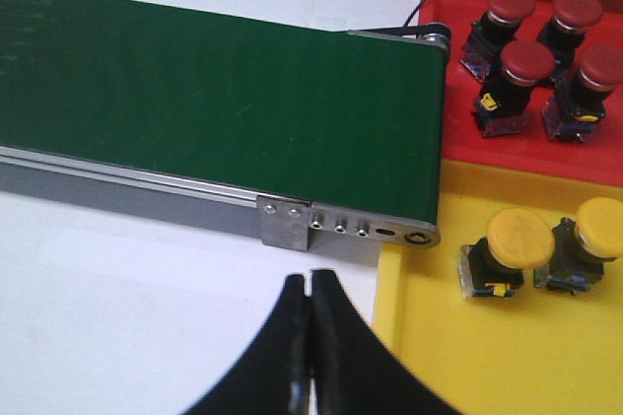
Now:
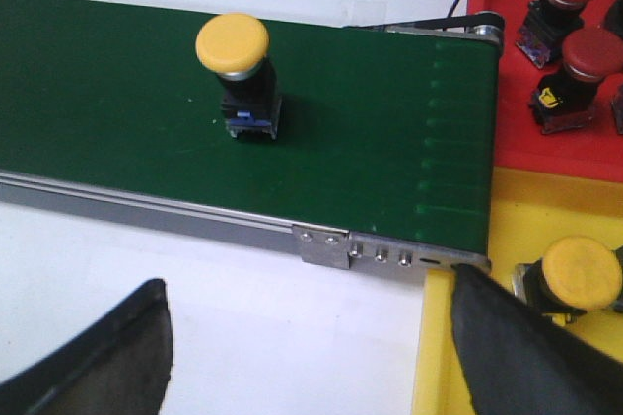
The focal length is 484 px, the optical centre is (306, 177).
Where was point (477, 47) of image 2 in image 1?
[428, 51]
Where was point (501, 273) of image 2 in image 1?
[447, 256]
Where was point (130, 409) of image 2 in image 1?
on the gripper
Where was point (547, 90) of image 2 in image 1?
[488, 95]
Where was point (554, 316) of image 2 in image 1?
[496, 287]
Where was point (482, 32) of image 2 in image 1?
[432, 39]
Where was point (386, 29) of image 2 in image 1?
[348, 33]
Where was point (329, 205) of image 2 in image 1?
[293, 179]
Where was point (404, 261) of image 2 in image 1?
[362, 231]
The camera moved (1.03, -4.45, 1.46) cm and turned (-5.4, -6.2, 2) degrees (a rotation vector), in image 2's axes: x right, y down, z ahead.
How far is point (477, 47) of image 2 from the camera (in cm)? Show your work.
Same point in image 1: (428, 51)
Lens distortion: small
Without the rotation = (428, 51) rotated by (5.4, 6.2, -2) degrees = (485, -10)
Parallax in y = -10 - 47 = -57 px
Pixels from centre = -10 - 177 = -187 px
Depth = (focal length * move down - pixels from centre * move ahead) / parallax = (484 * (-4.45) - (-187) * 1.46) / (-57) = (-2153.8 - (-273.02)) / (-57) = -1880.78 / (-57) = 33.0 cm
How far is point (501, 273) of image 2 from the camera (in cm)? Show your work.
Same point in image 1: (447, 256)
Lens distortion: small
Without the rotation = (447, 256) rotated by (5.4, 6.2, -2) degrees = (506, 206)
Parallax in y = 206 - 273 = -67 px
Pixels from centre = 206 - 177 = 29 px
Depth = (focal length * move down - pixels from centre * move ahead) / parallax = (484 * (-4.45) - 29 * 1.46) / (-67) = (-2153.8 - 42.34) / (-67) = -2196.14 / (-67) = 32.8 cm
